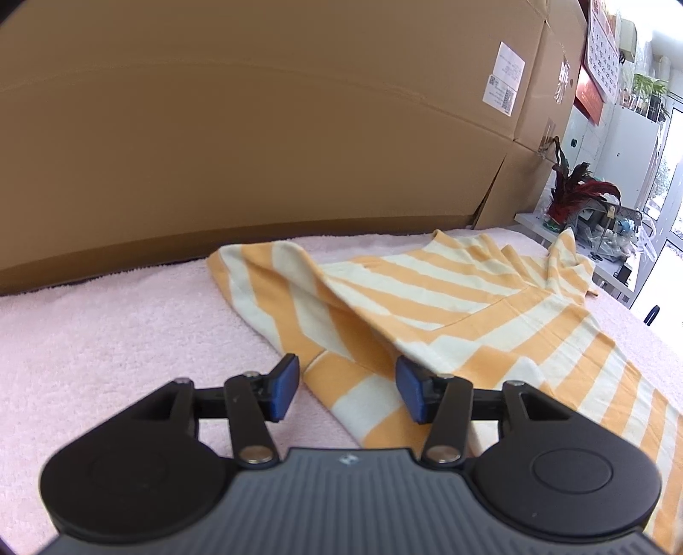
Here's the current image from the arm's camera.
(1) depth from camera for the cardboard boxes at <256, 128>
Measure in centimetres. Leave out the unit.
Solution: 21.6
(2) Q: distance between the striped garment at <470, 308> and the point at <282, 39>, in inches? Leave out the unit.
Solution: 10.3
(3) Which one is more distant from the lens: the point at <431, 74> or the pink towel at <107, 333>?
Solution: point at <431, 74>
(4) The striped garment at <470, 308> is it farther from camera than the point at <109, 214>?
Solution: Yes.
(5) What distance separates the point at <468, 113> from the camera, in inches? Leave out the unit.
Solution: 12.4
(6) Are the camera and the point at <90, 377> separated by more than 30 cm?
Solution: No.
